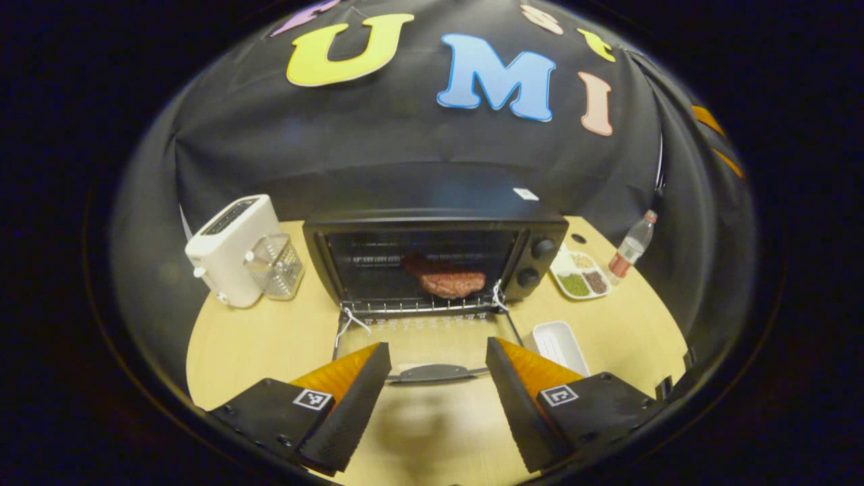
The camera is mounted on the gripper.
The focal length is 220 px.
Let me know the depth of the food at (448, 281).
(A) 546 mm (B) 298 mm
B
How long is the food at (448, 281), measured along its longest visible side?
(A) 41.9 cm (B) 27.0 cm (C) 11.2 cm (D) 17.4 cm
C
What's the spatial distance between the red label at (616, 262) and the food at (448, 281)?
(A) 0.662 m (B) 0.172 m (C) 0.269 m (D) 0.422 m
D
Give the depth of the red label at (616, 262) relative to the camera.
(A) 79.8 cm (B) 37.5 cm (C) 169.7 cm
B
